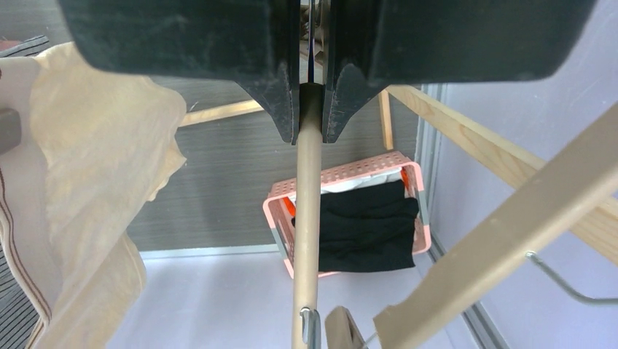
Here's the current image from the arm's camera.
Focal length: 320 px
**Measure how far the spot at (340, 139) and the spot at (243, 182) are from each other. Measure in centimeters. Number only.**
22.0

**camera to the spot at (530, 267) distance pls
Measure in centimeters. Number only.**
41.7

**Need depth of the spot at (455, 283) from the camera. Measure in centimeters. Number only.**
17.5

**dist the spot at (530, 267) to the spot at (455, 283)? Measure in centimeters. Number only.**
32.9

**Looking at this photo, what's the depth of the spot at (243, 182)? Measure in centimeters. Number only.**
66.1

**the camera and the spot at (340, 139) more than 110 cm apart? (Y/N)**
N

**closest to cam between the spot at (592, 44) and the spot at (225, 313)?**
spot at (592, 44)

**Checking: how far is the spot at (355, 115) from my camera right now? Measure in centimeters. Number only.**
60.6

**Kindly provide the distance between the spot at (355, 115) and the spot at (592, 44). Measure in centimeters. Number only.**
35.4

